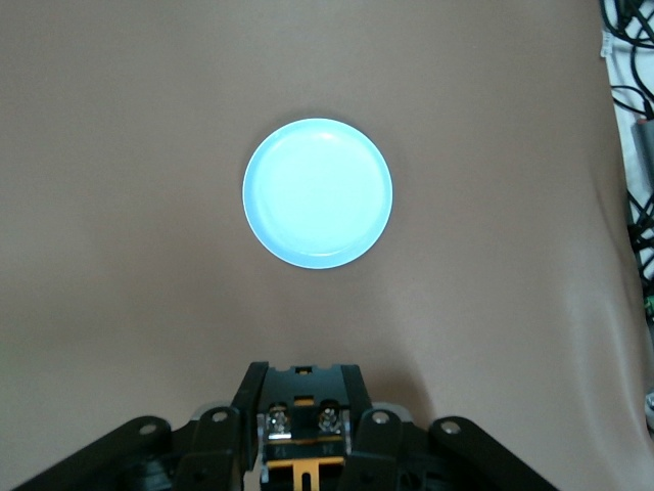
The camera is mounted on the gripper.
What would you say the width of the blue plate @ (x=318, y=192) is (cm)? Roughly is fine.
19cm
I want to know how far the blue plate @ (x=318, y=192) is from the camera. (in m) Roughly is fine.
0.50m
